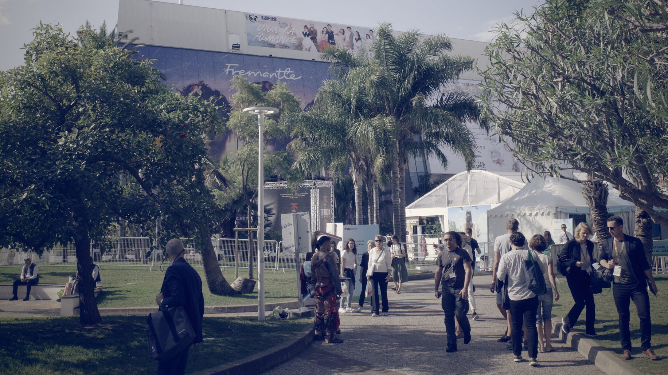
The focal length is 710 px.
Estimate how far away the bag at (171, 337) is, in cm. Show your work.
Opposite edges: (167, 307), (167, 360)
Actual size ≈ 45.0 cm
Size in the image = 360 − 307 = 53 px
Depth = focal length × actual size ÷ size in the image = 710 × 45.0 ÷ 53 = 602.8 cm
